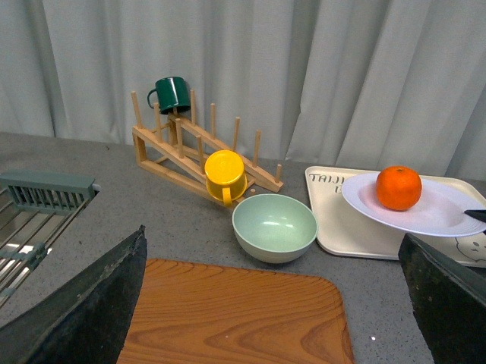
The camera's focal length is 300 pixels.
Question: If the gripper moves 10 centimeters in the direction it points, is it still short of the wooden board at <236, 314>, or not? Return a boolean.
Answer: true

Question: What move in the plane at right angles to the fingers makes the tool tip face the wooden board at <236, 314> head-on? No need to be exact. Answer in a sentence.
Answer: Shift it 2 centimeters left and 28 centimeters down.

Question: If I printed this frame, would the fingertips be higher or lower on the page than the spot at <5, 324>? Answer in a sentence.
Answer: In the frame, the fingertips appear higher than the spot at <5, 324>.

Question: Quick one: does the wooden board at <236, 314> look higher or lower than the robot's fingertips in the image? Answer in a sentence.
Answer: The wooden board at <236, 314> is lower in the image.

